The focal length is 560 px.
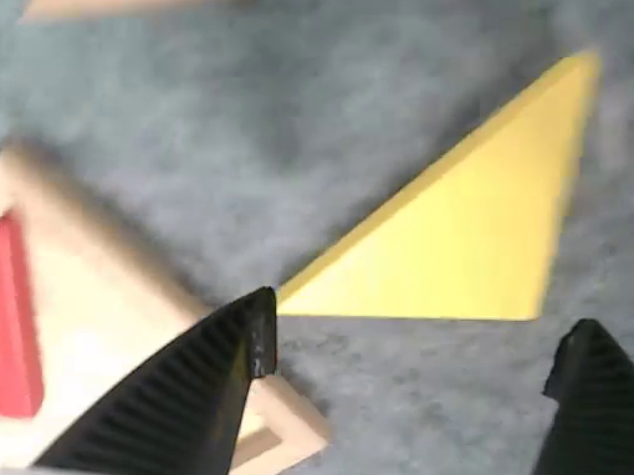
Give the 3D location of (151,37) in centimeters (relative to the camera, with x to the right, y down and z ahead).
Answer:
(-3.7, -4.5, 12.5)

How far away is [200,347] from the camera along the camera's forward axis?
0.105m

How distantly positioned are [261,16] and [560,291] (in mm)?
107

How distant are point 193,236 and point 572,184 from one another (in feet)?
0.322

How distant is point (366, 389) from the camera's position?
174mm

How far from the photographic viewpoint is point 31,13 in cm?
12.3

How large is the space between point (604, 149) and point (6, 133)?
146mm

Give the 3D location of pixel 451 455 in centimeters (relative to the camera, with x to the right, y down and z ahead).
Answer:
(4.4, 7.1, 18.7)

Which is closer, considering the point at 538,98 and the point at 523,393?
the point at 538,98

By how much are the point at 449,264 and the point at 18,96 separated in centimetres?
11.3

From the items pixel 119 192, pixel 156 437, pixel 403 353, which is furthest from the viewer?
pixel 403 353

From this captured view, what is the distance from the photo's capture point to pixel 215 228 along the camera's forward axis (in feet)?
0.486

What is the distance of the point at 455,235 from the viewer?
139 millimetres

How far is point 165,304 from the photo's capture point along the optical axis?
0.497 feet

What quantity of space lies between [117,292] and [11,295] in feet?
0.085

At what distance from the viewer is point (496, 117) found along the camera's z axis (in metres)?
0.130

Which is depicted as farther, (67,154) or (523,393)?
(523,393)

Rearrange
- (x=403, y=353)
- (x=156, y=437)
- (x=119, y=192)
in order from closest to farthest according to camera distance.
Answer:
(x=156, y=437) → (x=119, y=192) → (x=403, y=353)

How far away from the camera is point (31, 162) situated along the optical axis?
0.445ft

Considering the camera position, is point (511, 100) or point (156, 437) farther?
point (511, 100)

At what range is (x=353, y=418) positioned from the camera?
0.180m

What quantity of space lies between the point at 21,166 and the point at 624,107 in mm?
142

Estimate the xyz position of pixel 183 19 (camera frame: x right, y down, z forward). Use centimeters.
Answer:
(-3.0, -4.9, 12.3)
